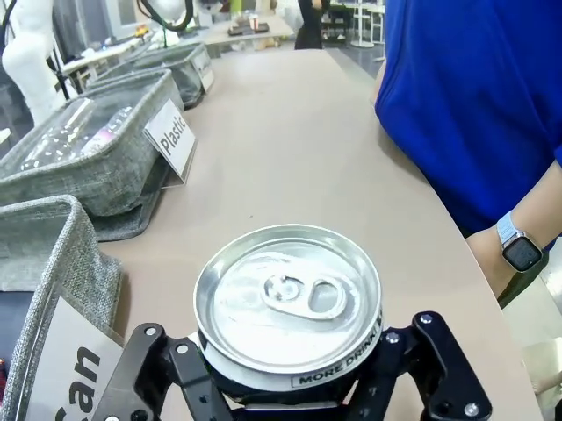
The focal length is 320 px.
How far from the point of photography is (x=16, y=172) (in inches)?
12.56

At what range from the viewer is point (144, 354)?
0.301 ft

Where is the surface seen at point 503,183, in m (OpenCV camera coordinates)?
(0.240, -0.036, 0.284)

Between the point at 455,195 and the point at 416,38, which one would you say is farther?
the point at 455,195

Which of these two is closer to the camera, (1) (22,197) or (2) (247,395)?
(2) (247,395)

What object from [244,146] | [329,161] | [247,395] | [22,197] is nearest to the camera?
[247,395]

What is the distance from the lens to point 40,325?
0.14m

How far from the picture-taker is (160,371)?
0.318 feet

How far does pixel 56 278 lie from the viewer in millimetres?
166

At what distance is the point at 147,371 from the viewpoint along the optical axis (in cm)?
8.9

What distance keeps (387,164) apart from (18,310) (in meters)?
0.45

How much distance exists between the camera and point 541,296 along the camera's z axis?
107.8cm

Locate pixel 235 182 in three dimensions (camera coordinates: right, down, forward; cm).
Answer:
(-5.4, -4.0, 37.0)

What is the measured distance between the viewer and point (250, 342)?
0.300 feet

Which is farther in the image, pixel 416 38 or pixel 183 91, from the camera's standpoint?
pixel 183 91

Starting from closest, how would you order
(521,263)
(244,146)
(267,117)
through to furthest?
(521,263) → (244,146) → (267,117)

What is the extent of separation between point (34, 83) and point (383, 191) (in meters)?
0.88

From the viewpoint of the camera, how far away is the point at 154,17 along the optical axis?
2.333 ft

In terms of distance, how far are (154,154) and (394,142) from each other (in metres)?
0.32

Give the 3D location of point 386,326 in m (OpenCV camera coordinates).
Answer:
(0.078, 0.082, 0.219)

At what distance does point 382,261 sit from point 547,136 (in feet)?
0.70

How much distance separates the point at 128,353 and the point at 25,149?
43.1 centimetres

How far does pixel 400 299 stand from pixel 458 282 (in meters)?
0.06
